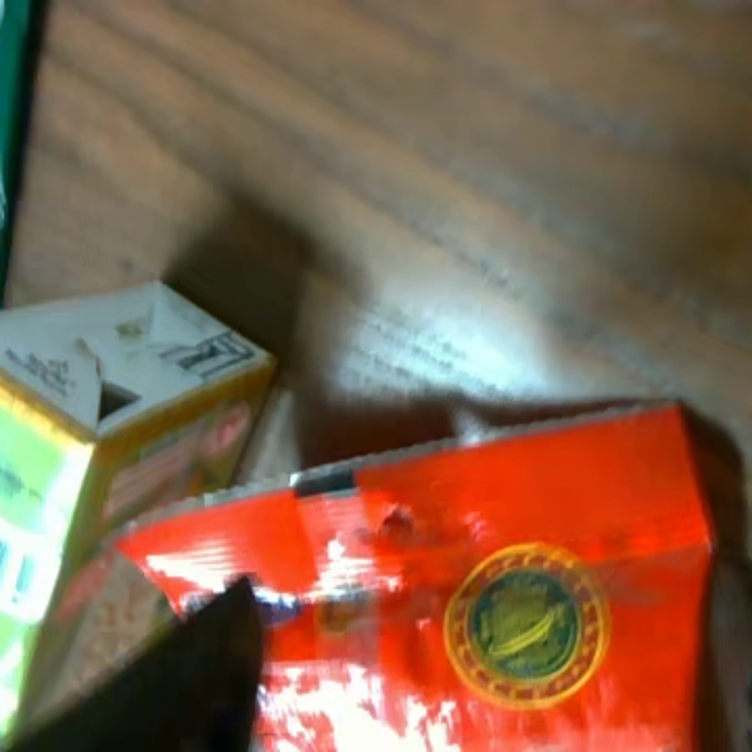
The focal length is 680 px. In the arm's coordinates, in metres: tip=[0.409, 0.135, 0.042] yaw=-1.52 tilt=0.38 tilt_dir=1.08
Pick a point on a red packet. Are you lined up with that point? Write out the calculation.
Red packet: pixel (477, 573)
Where the gripper would land: (522, 539)
Gap right in the picture ≈ -0.007 m
Gap up in the picture ≈ -0.007 m
Picture right, in the arm's axes = (cos(yaw), sin(yaw)) = (cos(-1.52), sin(-1.52)) = (0.051, -0.999)
Picture up, in the arm's axes = (-sin(yaw), cos(yaw)) = (0.999, 0.051)
Move = gap right * picture right + gap up * picture up = -0.007 * (0.051, -0.999) + (-0.007) * (0.999, 0.051) = (-0.007, 0.007) m
Target = tip + move = (0.409, 0.135) + (-0.007, 0.007) = (0.402, 0.142) m
Length of the move = sqrt((-0.007)^2 + 0.007^2) = 0.010 m
Lined up (within 0.02 m)? 0.010 < 0.02, so yes
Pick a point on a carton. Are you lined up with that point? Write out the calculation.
Carton: pixel (92, 397)
Where the gripper would land: (522, 539)
Gap right in the picture ≈ -0.073 m
Gap up in the picture ≈ 0.024 m
Picture right, in the arm's axes = (cos(yaw), sin(yaw)) = (cos(-1.52), sin(-1.52)) = (0.051, -0.999)
Picture up, in the arm's axes = (-sin(yaw), cos(yaw)) = (0.999, 0.051)
Move = gap right * picture right + gap up * picture up = -0.073 * (0.051, -0.999) + 0.024 * (0.999, 0.051) = (0.020, 0.074) m
Target = tip + move = (0.409, 0.135) + (0.020, 0.074) = (0.429, 0.209) m
Length of the move = sqrt(0.020^2 + 0.074^2) = 0.077 m
Lined up (within 0.02 m)? 0.077 >= 0.02, so no
